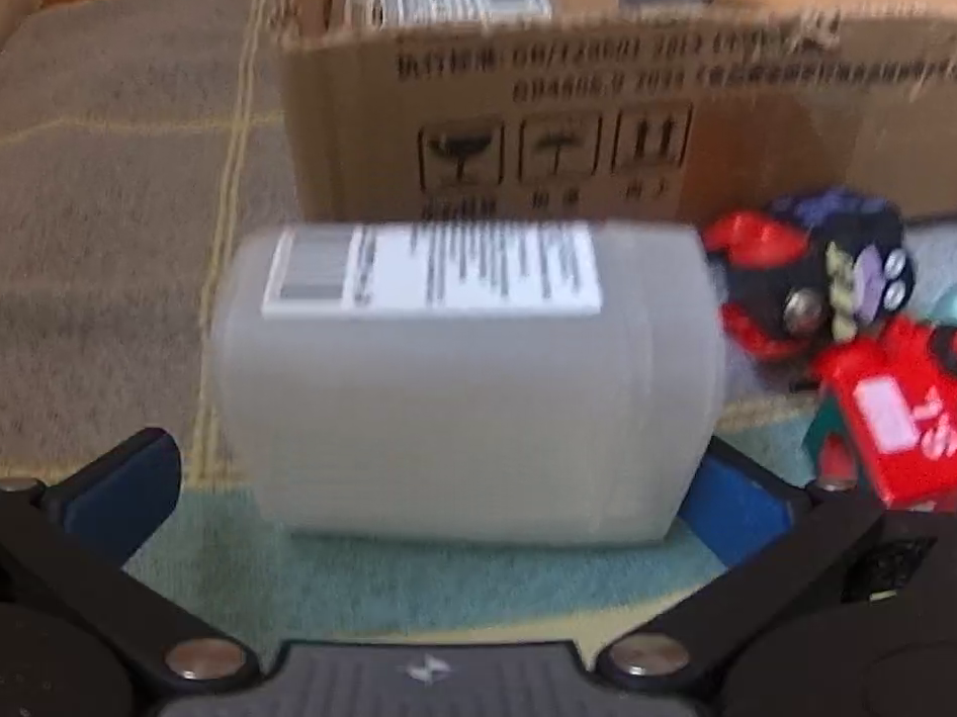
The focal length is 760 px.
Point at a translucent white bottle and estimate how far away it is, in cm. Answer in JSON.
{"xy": [467, 388], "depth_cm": 11.3}
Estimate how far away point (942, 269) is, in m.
0.206
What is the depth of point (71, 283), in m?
0.204
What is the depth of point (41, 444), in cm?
16.8
